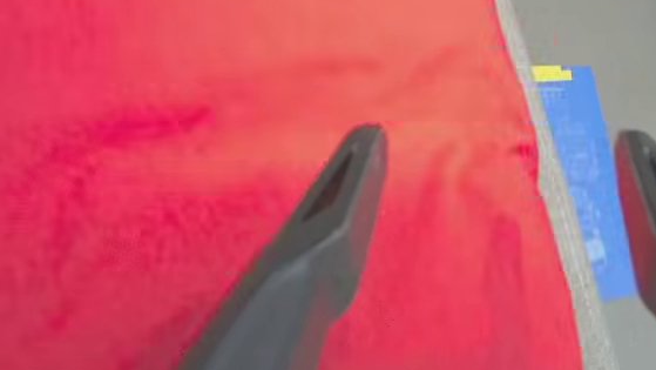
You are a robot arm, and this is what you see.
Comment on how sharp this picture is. The picture is soft and somewhat blurry, with little fine detail.
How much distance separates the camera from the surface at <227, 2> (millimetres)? 191 millimeters.
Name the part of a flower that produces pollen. The anther
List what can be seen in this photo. A large red cloth, a pale grey strip along its edge, a blue sheet with a yellow strip, a grey surface and two dark gripper fingers.
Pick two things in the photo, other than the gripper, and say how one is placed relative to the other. Yellow strip at the blue sheet's top edge
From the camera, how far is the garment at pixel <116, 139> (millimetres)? 179 millimeters.
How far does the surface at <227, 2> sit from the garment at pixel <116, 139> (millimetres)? 52 millimeters.
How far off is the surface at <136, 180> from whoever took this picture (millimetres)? 177 millimeters.
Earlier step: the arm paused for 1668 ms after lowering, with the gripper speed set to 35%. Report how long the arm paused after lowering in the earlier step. The arm paused for 1668 ms after lowering.
